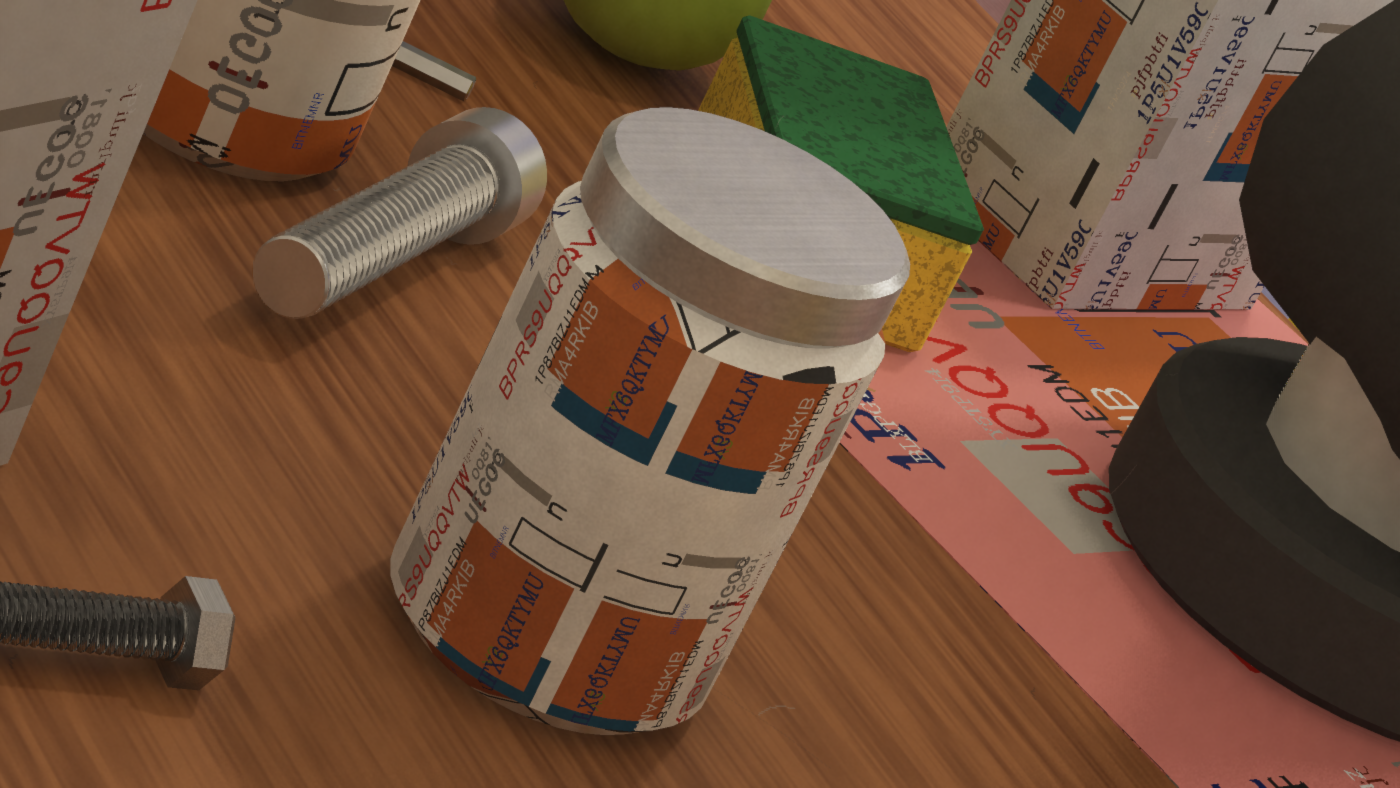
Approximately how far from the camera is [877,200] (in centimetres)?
101.8

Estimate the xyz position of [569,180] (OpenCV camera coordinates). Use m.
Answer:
(-0.034, -0.055, 1.047)

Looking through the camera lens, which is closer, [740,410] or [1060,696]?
[740,410]

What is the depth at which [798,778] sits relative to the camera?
2.765ft

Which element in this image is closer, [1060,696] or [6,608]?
[6,608]

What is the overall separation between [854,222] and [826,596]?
13.7cm

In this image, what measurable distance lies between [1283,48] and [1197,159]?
0.125ft

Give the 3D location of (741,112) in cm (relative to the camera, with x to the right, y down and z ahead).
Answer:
(1.1, -7.4, 105.7)

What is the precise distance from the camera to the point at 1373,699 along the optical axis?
0.964m

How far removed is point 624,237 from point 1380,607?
263mm

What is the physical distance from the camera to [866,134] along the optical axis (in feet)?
3.434

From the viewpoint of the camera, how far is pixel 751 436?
0.784m

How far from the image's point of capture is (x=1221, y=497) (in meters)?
0.972

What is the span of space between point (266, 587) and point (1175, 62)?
0.357m

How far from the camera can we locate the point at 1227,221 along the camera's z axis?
1131 mm

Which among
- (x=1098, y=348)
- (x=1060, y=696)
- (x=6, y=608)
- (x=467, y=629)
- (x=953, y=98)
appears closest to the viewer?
(x=6, y=608)

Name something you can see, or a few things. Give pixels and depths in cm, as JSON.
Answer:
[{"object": "bolt", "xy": [408, 213], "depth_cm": 93.7}]

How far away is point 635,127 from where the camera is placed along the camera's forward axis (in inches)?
31.45
